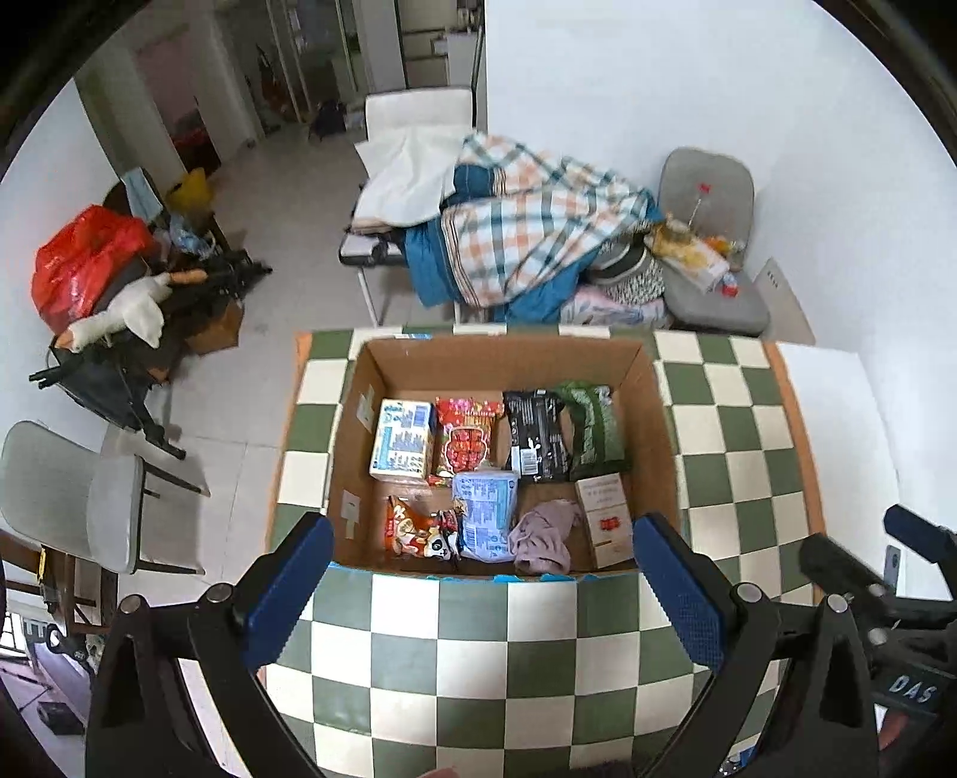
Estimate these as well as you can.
[request] Give me the longest visible dimension of the blue-white carton at pixel (x=402, y=440). (in centimeters)
[reply] ~9.3 centimeters
[request] How much jaw opening does the blue-white carton at pixel (x=402, y=440) require in centimeters?
[reply] ~6.5 centimeters
[request] Which one is less deep in the scene, the open cardboard box at pixel (x=655, y=431) or the grey seat at pixel (x=710, y=307)?
[reply] The open cardboard box
[request] Of the blue-white carton at pixel (x=402, y=440) and the crumpled mauve cloth at pixel (x=543, y=538), which sits deeper in the scene?
[reply] The blue-white carton
[request] how far away is the green-and-white checked table at pixel (x=478, y=646) from the camera in this shot
(in centimeters)
[reply] ~34.4 centimeters
[request] What distance is the white-red box at pixel (x=605, y=519) from the camera at in centimeters?
[reply] ~37.9 centimeters
